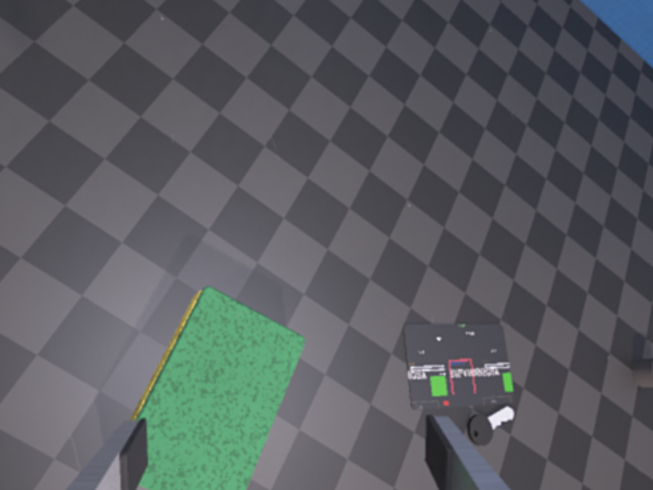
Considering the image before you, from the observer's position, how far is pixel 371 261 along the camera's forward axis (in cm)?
35.5

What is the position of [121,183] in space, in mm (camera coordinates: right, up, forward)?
(-116, 35, 293)

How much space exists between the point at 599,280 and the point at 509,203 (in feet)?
0.343

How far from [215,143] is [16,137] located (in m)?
0.109

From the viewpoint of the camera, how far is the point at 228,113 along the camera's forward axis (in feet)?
1.101

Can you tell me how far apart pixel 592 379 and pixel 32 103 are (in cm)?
42.8

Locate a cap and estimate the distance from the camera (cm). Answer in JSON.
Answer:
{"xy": [652, 372], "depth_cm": 42.5}

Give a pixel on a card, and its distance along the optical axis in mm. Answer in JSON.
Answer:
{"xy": [457, 366], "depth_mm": 362}

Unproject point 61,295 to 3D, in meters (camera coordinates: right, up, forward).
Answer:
(-0.135, -0.026, 0.264)

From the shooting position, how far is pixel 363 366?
0.331 meters

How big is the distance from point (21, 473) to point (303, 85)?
0.281 m

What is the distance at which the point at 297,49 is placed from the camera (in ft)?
1.227

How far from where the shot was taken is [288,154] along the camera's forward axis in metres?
0.348

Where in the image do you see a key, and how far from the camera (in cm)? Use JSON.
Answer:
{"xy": [486, 425], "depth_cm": 35.7}

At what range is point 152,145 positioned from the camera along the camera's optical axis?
307 millimetres

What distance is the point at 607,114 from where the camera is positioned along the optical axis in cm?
52.1

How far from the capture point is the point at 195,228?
0.306m

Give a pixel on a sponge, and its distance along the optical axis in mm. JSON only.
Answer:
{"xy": [215, 403], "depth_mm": 260}
